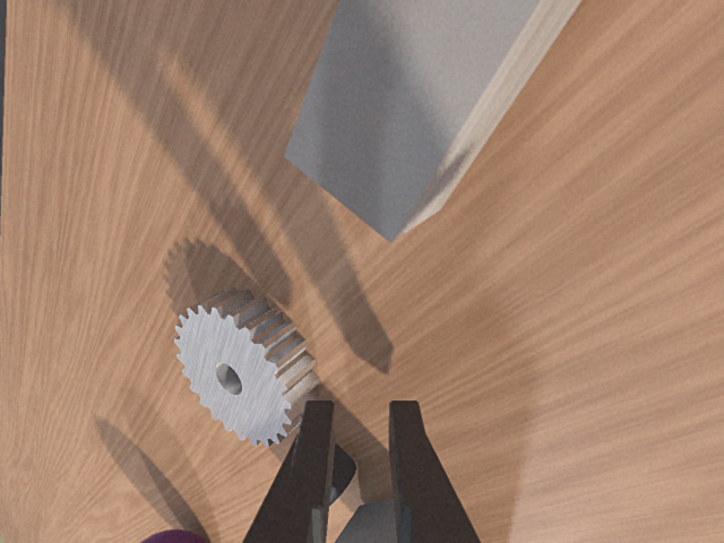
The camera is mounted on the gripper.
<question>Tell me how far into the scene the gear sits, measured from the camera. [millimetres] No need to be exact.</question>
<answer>about 138 mm</answer>
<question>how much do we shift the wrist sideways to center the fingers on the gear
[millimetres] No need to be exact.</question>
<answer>left: 34 mm</answer>
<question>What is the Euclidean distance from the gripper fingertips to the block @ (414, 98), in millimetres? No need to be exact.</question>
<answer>about 85 mm</answer>
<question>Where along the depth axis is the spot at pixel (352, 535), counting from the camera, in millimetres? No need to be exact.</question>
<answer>about 145 mm</answer>
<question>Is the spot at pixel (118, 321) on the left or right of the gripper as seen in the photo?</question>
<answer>left</answer>
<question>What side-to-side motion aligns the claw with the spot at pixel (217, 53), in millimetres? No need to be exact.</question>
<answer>left: 40 mm</answer>
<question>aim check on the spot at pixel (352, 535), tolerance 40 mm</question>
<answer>no</answer>
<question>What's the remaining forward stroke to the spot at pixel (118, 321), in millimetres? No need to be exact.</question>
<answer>about 99 mm</answer>
